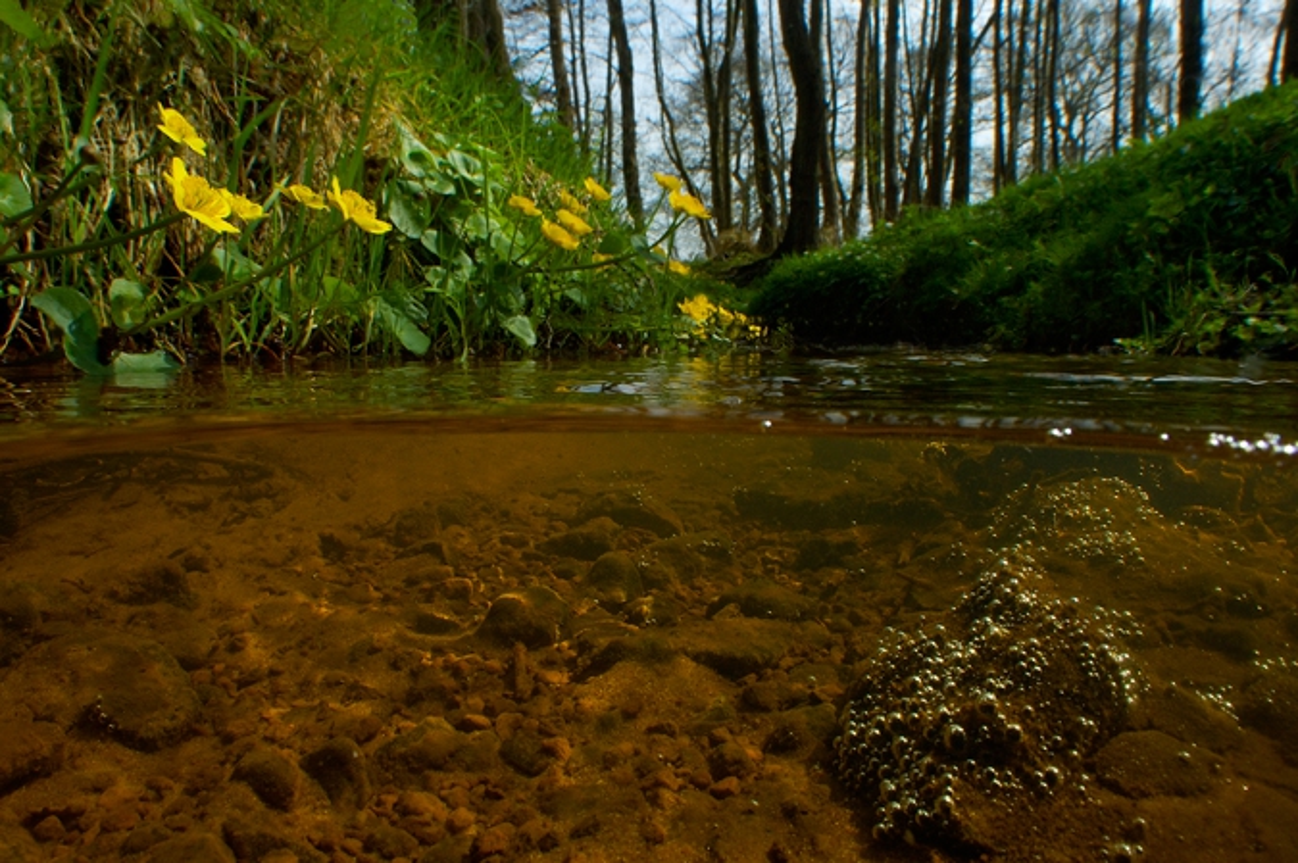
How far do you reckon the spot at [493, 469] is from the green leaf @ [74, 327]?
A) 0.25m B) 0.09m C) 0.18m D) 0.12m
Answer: A)
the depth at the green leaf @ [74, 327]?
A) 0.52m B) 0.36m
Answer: A)
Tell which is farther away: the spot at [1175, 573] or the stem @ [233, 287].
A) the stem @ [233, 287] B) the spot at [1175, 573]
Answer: A)
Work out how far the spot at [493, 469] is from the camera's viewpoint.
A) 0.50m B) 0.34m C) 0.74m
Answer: A)
